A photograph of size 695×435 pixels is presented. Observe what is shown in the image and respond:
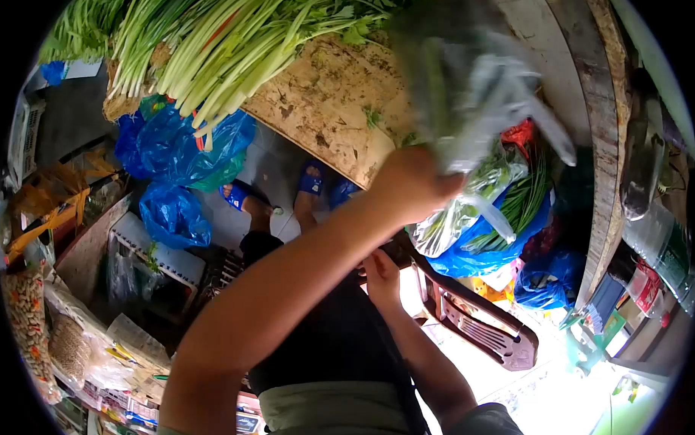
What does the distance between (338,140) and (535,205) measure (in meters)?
0.666

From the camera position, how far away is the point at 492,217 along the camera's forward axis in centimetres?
42.5

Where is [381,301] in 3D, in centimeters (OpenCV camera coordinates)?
(6.7, 16.6, 43.6)

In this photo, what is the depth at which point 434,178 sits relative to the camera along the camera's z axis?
24.2 centimetres

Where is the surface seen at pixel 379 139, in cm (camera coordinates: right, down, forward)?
(7.6, -18.4, 52.5)

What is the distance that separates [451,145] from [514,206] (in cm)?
55.6

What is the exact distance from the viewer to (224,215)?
1.019m

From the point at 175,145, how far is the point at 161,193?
0.289 meters

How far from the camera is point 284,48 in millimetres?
329

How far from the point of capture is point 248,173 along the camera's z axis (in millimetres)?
967

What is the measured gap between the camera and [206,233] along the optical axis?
918 mm

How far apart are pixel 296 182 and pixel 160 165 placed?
2.036 ft

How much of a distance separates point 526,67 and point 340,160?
43.0 cm

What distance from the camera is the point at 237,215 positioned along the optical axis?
100.8cm

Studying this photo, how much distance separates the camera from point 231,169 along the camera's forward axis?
0.765 meters

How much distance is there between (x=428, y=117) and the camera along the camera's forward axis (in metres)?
0.259

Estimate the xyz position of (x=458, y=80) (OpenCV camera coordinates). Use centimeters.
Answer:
(12.9, -16.0, 21.5)
